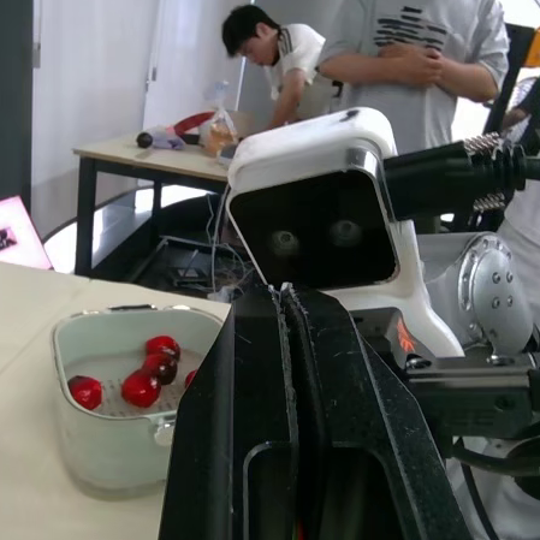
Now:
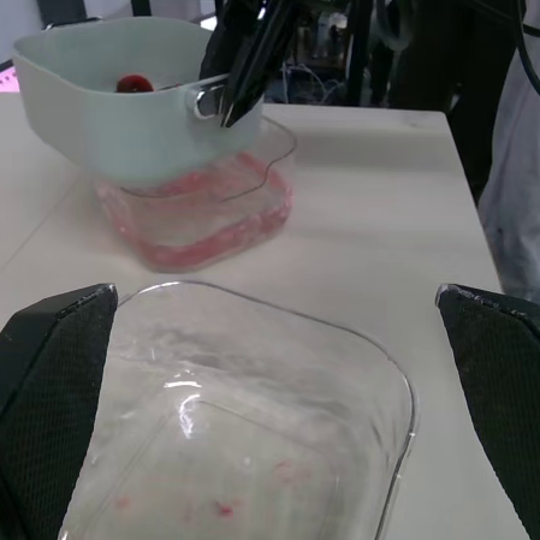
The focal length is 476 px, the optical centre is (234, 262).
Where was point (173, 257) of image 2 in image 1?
[112, 488]
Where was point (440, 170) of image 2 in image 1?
hidden
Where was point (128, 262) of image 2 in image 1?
[54, 486]
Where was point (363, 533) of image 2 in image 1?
out of view
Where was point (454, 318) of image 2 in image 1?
on the gripper
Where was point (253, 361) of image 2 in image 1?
out of view
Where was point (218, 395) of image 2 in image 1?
out of view
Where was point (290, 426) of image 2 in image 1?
out of view
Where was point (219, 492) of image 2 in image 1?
out of view
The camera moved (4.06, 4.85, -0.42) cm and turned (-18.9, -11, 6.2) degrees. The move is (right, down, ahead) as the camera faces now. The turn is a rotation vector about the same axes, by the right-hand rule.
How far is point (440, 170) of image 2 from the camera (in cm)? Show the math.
In image 1: hidden, so can't triangulate
Depth by eye ≈ 49.4 cm
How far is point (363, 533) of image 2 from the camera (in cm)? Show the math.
In image 1: out of view, so can't triangulate
Depth by eye ≈ 22.4 cm
